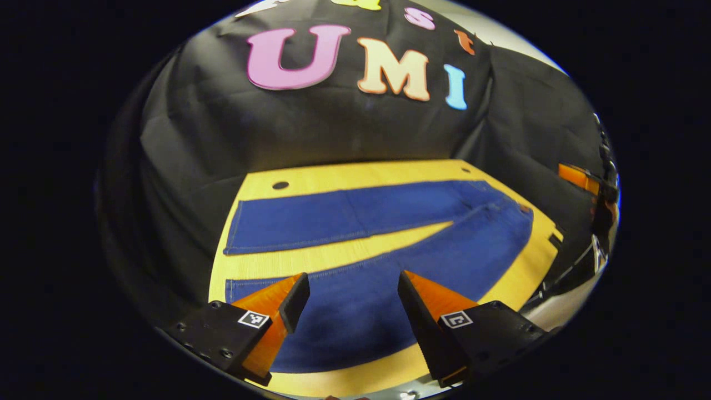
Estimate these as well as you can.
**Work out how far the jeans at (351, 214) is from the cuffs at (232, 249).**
The Euclidean distance from the jeans at (351, 214) to the cuffs at (232, 249) measures 27.5 centimetres.

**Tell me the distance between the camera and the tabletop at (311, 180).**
The camera is separated from the tabletop at (311, 180) by 56.1 centimetres.

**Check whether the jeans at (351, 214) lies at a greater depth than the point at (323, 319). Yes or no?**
yes

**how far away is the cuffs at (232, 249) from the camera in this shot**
The cuffs at (232, 249) lie at roughly 28.0 centimetres from the camera.

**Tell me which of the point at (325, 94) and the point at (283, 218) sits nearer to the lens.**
When the point at (325, 94) and the point at (283, 218) are compared by distance to the camera, the closer is the point at (283, 218).

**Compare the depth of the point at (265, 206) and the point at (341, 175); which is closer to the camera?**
When the point at (265, 206) and the point at (341, 175) are compared by distance to the camera, the closer is the point at (265, 206).

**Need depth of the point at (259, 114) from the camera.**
Relative to the camera, the point at (259, 114) sits at a depth of 46.6 centimetres.

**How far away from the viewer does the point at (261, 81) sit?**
The point at (261, 81) lies at roughly 38.7 centimetres from the camera.

